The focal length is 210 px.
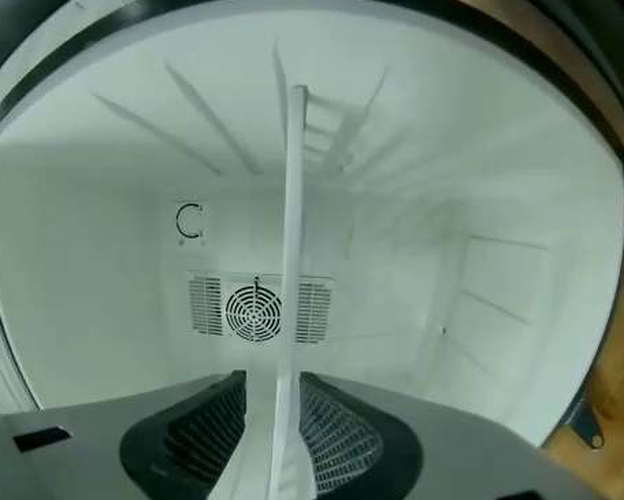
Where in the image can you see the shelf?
(292,265)

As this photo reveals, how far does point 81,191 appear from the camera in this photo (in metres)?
0.120

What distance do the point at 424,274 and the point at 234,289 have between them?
0.254 metres

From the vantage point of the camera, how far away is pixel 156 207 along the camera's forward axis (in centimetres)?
22.8

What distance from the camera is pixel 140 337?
7.70 inches

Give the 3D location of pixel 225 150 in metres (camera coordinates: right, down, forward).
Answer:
(-0.064, -0.079, 0.144)

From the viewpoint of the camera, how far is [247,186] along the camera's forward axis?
23.4cm

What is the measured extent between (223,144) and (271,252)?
5.57 inches

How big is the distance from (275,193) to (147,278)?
203 mm

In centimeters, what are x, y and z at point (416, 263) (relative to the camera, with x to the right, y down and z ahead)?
(14.0, 1.6, 27.1)

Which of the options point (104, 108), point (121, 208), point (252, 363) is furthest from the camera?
point (252, 363)

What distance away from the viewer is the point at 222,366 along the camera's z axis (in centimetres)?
25.8

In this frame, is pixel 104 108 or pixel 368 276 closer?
pixel 104 108

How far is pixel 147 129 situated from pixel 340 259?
236mm

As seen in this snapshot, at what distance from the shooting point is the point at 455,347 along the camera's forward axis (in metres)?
0.223

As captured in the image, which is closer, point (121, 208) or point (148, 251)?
point (121, 208)

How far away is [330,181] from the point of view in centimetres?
22.3

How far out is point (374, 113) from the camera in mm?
96
